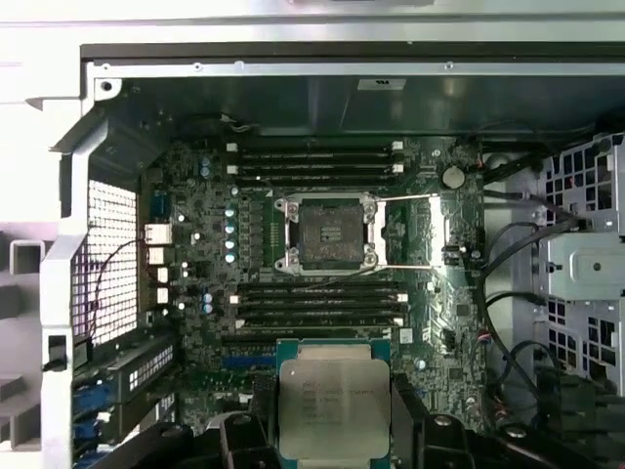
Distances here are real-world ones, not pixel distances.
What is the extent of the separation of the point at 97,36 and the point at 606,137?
1.159 feet

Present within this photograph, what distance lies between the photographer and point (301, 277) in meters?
0.357

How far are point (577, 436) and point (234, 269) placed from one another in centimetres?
30.0

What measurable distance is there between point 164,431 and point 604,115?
37.6cm

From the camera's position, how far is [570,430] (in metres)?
0.283

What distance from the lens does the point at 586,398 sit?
283 mm

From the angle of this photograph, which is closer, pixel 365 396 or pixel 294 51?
pixel 365 396

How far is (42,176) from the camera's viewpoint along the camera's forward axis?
1.239ft

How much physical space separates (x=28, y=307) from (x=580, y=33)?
0.481 meters

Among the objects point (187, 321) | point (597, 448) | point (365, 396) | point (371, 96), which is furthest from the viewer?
point (187, 321)

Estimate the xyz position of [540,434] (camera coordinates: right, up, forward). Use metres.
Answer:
(0.062, -0.052, 0.103)

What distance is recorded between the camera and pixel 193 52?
0.685ft

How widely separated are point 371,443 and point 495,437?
0.056 meters

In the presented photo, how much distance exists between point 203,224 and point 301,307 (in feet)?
0.387

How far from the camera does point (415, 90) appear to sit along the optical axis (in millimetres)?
243

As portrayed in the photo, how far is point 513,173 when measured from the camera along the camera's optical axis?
371 mm

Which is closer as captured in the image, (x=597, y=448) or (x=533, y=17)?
(x=533, y=17)

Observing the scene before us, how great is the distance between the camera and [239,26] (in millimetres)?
208

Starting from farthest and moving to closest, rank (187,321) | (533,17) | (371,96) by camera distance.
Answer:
(187,321)
(371,96)
(533,17)

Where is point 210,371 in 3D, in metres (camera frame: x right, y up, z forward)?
(-0.091, -0.121, 0.352)

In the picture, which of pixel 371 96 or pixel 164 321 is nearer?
pixel 371 96

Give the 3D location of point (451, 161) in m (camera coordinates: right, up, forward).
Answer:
(0.132, 0.072, 0.361)

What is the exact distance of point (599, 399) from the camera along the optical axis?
0.284 m
